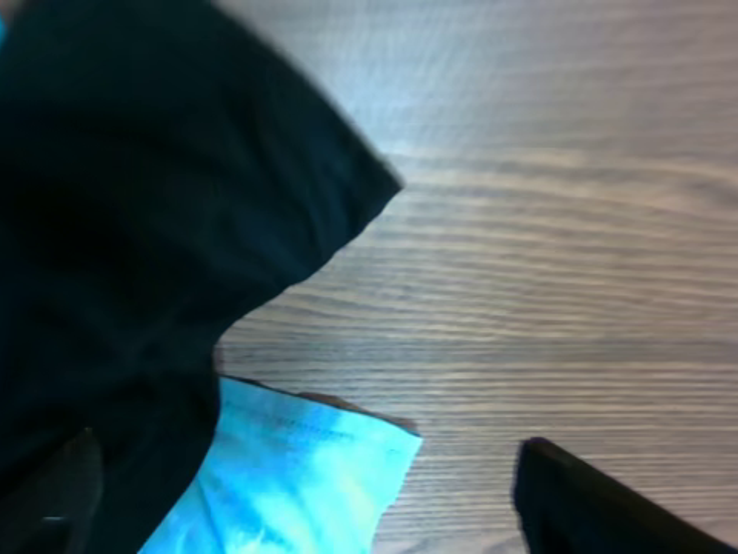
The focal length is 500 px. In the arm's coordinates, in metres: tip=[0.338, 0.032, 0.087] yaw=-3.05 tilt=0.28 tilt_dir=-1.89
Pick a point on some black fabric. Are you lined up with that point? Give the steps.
Black fabric: at (65, 223)
Spot straight below the gripper: (279, 320)
Offset right in the picture: about -0.071 m
Offset up in the picture: about 0.037 m
Picture right, in the arm's axes = (cos(yaw), sin(yaw)) = (cos(-3.05), sin(-3.05)) = (-0.996, -0.091)
Picture up, in the arm's axes = (-sin(yaw), cos(yaw)) = (0.091, -0.996)
Move = offset right * picture right + offset up * picture up = -0.071 * (-0.996, -0.091) + 0.037 * (0.091, -0.996) = (0.074, -0.030) m
Goal = tip + move = (0.338, 0.032) + (0.074, -0.030) = (0.412, 0.002) m
Distance to move = sqrt(0.074^2 + (-0.030)^2) = 0.080 m
Lined up (within 0.02 m)? 0.080 >= 0.02, so no
